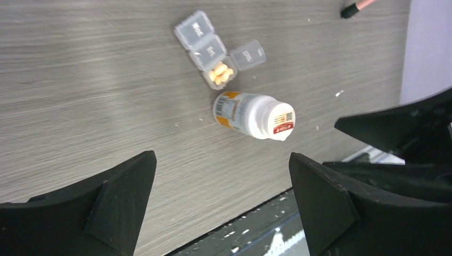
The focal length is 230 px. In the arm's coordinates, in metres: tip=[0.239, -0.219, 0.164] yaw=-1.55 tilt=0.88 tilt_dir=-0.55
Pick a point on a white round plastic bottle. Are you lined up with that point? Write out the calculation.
White round plastic bottle: at (251, 114)
Going straight down, the gripper lands at: (153, 126)
Offset right in the picture ≈ 0.081 m
Offset up in the picture ≈ 0.016 m
Picture right, in the arm's axes = (cos(yaw), sin(yaw)) = (cos(-1.55), sin(-1.55)) = (0.021, -1.000)
Picture up, in the arm's axes = (-sin(yaw), cos(yaw)) = (1.000, 0.021)
Move = offset right × picture right + offset up × picture up = 0.081 × (0.021, -1.000) + 0.016 × (1.000, 0.021) = (0.018, -0.081) m
Target = tip + move = (0.239, -0.219) + (0.018, -0.081) = (0.257, -0.300) m
Length of the move = √(0.018² + (-0.081)²) = 0.083 m
Lined up (within 0.02 m)? 0.083 ≥ 0.02, so no
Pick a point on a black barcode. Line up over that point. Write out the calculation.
Black barcode: at (218, 109)
Going straight down, the gripper lands at: (153, 126)
Offset right in the picture ≈ 0.080 m
Offset up in the picture ≈ 0.017 m
Picture right, in the arm's axes = (cos(yaw), sin(yaw)) = (cos(-1.55), sin(-1.55)) = (0.021, -1.000)
Picture up, in the arm's axes = (-sin(yaw), cos(yaw)) = (1.000, 0.021)
Move = offset right × picture right + offset up × picture up = 0.080 × (0.021, -1.000) + 0.017 × (1.000, 0.021) = (0.019, -0.080) m
Target = tip + move = (0.239, -0.219) + (0.019, -0.080) = (0.258, -0.299) m
Length of the move = √(0.019² + (-0.080)²) = 0.082 m
Lined up before the move (within 0.02 m)? 0.082 ≥ 0.02, so no
